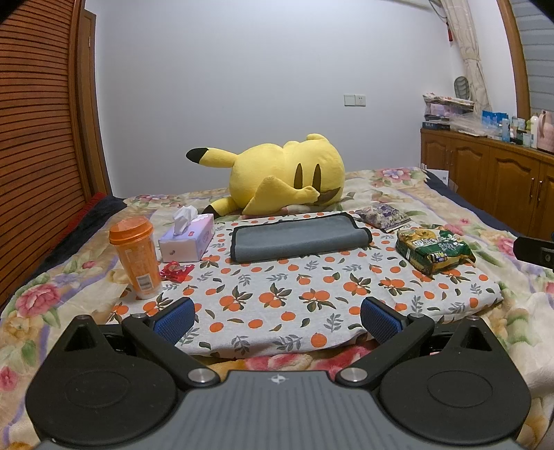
In terms of distance from the camera, does the tissue box located at (x=187, y=237) exceed the point at (x=256, y=76)? Return a boolean. Answer: false
In terms of distance from the camera, does the orange-print cloth located at (x=294, y=301) exceed the yellow plush toy located at (x=287, y=178)? Return a boolean. Answer: false
In terms of distance from the camera, does the point at (x=498, y=287) exceed the purple packet located at (x=382, y=216)? Return a boolean. Answer: false
